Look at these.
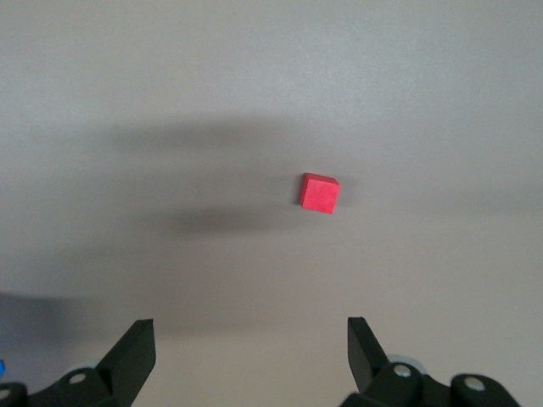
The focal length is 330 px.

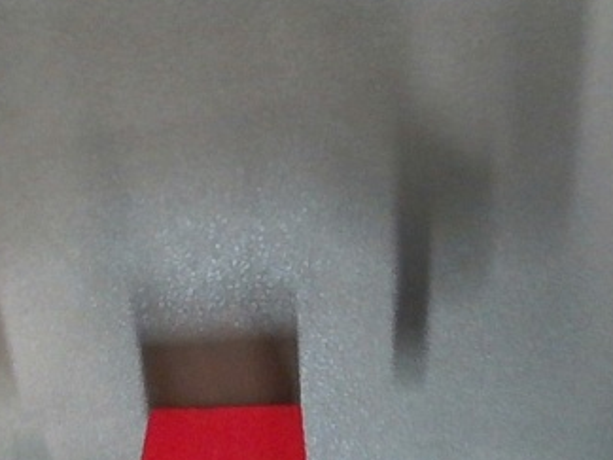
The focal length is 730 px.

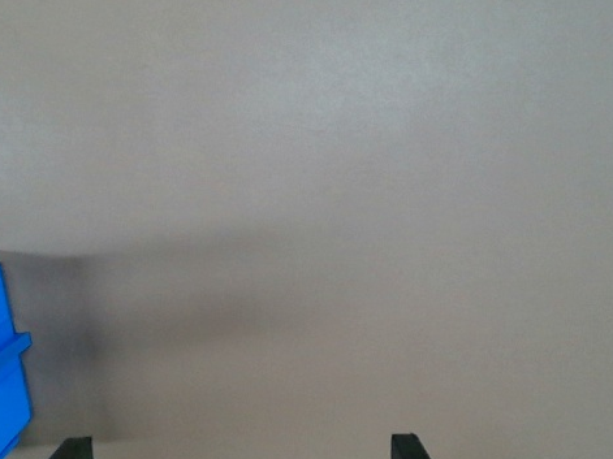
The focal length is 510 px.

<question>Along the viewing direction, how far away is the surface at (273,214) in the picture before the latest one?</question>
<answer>The depth is 15.0 centimetres.</answer>
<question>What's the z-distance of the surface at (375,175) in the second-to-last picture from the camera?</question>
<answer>Looks like 14.8 centimetres.</answer>
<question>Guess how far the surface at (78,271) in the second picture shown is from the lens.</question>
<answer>Approximately 15.1 centimetres.</answer>
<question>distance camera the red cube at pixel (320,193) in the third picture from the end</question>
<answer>Roughly 36.0 centimetres.</answer>
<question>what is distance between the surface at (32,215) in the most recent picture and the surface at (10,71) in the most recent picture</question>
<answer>Somewhere around 17.3 centimetres.</answer>
